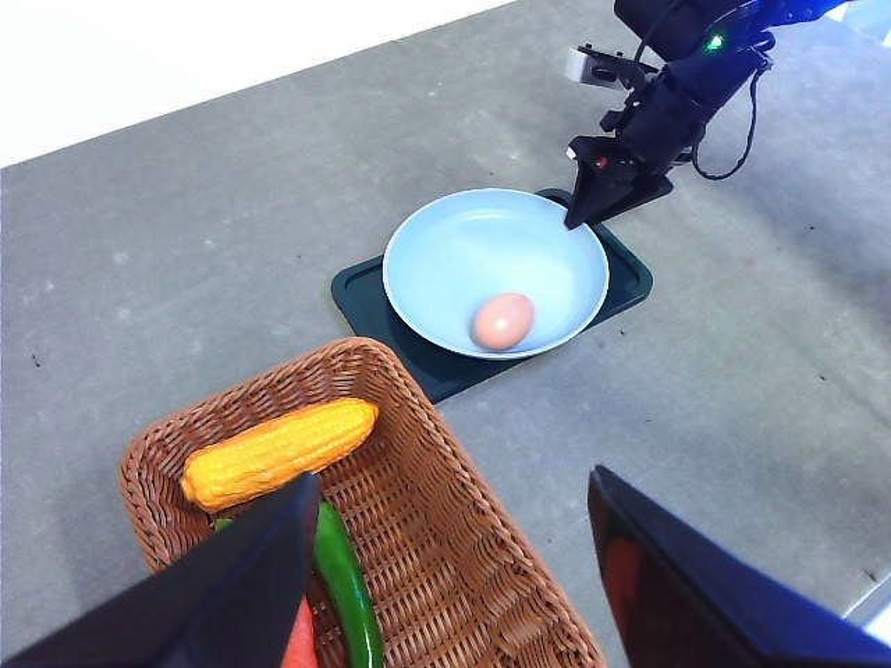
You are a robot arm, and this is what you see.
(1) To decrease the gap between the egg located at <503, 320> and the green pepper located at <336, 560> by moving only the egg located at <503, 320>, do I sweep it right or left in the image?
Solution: left
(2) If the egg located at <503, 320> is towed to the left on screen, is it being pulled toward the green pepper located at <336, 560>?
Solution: yes
